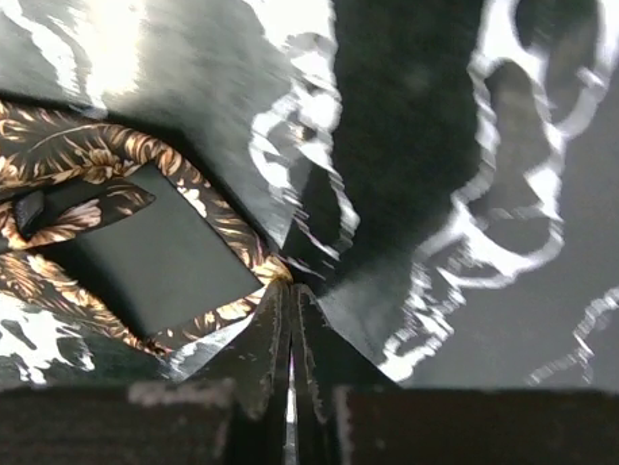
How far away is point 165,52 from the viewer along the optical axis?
11.6 centimetres

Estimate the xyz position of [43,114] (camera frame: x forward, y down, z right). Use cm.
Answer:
(12.8, -2.9, -6.6)

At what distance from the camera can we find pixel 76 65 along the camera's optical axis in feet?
0.401

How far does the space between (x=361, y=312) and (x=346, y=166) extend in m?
0.047

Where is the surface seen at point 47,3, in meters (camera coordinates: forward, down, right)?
(0.114, -0.051, -0.058)

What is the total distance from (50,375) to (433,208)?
164mm

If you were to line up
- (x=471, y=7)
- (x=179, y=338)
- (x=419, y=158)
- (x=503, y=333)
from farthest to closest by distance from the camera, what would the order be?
(x=179, y=338) > (x=503, y=333) > (x=419, y=158) > (x=471, y=7)

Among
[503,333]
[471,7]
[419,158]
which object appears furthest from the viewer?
[503,333]

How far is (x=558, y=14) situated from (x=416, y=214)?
0.052m

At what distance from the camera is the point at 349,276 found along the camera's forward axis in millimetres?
144

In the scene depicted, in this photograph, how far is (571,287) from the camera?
0.132 meters

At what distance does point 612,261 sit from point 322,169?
0.236 feet

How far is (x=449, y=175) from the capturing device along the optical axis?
0.121 metres

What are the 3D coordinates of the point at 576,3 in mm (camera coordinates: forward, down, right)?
(96, -42, 48)

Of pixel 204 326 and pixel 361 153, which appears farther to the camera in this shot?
pixel 204 326

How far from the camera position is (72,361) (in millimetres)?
196

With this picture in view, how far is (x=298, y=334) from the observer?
10.6cm

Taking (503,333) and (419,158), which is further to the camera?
(503,333)

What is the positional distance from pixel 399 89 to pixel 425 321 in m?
0.067

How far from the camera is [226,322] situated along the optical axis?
16.0 cm

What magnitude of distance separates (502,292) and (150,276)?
98 millimetres

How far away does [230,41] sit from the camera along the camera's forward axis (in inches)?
4.40

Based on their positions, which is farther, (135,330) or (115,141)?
(135,330)
